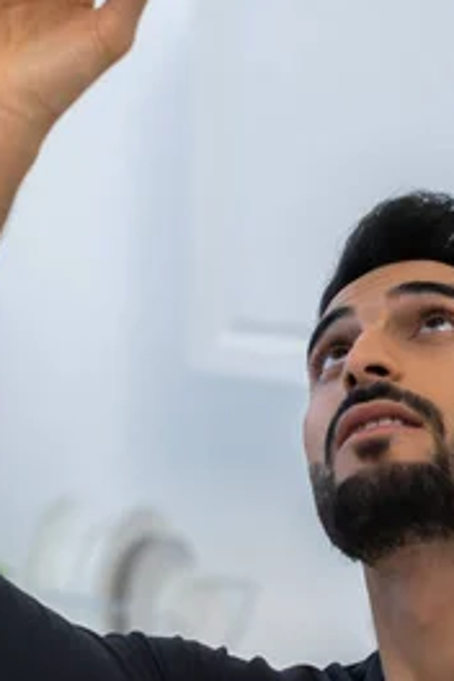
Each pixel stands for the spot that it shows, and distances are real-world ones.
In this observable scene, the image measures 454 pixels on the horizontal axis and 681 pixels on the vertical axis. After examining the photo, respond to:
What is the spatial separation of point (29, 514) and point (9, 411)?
6.5 inches

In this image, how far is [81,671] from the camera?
1.29 m

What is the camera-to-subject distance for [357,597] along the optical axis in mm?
2687

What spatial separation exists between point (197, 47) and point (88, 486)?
790 millimetres

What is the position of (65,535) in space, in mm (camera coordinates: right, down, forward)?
(-226, 273, 2594)

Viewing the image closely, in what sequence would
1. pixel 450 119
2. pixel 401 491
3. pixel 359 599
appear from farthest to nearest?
1. pixel 359 599
2. pixel 450 119
3. pixel 401 491

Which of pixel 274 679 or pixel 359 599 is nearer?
pixel 274 679

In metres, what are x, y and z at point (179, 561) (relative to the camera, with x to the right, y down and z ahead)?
(-0.07, 0.32, 2.65)

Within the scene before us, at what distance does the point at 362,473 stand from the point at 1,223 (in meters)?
0.35

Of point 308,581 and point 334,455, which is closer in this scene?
point 334,455

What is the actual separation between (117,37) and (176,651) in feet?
1.69

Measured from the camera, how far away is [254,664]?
55.1 inches

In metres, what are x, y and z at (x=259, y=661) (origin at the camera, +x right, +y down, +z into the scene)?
(0.02, 0.24, 1.40)

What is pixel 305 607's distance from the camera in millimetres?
2718

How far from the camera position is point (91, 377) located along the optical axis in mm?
2862

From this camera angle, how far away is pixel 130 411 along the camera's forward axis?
283 cm

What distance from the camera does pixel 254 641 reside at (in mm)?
2749

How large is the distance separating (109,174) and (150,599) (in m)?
0.66

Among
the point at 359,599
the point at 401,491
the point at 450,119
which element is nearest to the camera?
the point at 401,491

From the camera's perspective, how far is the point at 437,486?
50.8 inches

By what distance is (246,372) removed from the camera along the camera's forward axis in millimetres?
2437

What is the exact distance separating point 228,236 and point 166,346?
0.40m

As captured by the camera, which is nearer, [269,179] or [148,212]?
[269,179]
